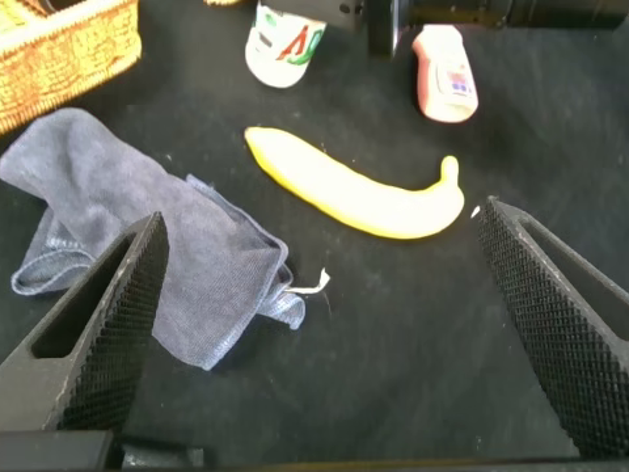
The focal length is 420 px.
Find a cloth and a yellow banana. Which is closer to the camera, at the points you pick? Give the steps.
Cloth: at (201, 255), depth ≈ 23.3 cm
Yellow banana: at (351, 184), depth ≈ 30.4 cm
Compare the depths: 23.3 < 30.4
Closer to the camera: cloth
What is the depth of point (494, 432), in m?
0.297
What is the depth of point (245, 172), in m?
0.317
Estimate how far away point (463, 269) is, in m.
0.344
